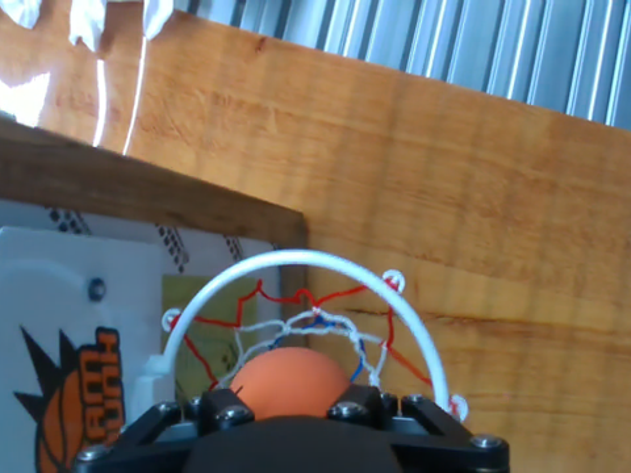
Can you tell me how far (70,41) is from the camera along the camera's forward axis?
1.678ft

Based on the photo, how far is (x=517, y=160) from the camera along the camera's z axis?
1.818 ft

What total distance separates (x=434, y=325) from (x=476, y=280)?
0.056m

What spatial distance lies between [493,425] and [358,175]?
9.83 inches

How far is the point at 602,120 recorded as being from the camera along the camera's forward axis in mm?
571

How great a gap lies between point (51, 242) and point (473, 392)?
1.323 ft

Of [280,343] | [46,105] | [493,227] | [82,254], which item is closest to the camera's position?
[82,254]

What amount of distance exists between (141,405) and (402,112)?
36.2 cm

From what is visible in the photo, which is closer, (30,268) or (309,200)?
(30,268)

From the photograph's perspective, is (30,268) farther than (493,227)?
No

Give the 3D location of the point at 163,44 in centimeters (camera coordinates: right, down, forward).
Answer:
(-13.4, -17.0, 52.2)

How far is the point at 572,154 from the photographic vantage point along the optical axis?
0.561 m

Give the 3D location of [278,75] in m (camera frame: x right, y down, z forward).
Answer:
(-0.034, -0.145, 0.534)

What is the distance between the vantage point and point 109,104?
0.512 metres

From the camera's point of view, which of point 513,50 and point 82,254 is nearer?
point 82,254

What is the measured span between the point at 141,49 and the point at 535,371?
0.451 m

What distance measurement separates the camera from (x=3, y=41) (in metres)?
0.505

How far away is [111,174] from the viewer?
10.80 inches

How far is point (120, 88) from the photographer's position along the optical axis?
51.5cm

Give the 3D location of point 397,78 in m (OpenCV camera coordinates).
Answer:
(0.075, -0.146, 0.547)

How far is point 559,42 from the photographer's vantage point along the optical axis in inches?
22.58

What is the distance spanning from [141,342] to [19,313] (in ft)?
0.274

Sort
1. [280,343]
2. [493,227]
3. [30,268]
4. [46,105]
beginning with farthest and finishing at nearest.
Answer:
[493,227] → [46,105] → [280,343] → [30,268]
